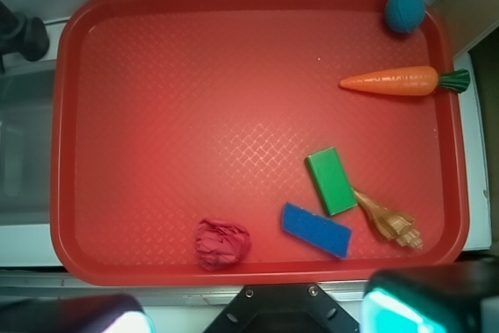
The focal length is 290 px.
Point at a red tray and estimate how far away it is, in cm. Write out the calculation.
Pixel: (169, 109)
Edge pixels: (53, 141), (462, 141)
Size in pixels = 462 - 53 = 409 px
Physical size: about 41.7 cm
Depth = focal length * physical size / size in pixels = 290 * 41.7 / 409 = 29.6 cm
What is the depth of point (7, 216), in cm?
29.3
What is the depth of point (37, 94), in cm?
29.9
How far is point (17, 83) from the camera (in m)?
0.299
